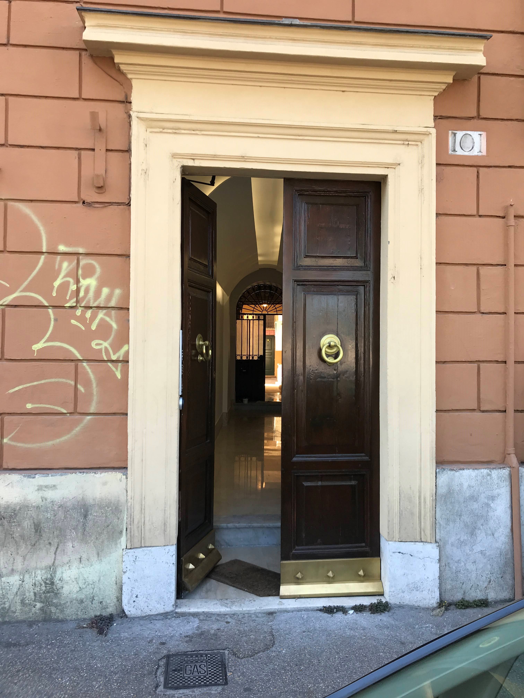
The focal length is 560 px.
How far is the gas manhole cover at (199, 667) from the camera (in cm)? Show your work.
Edges: (164, 672), (225, 667)
Actual size ~ 30.6 cm
Apparent size = sqrt((225 - 164)**2 + (672 - 667)**2) = 61 px
Distance from the camera = focal length * actual size / apparent size = 560 * 30.6 / 61 = 280.9 cm
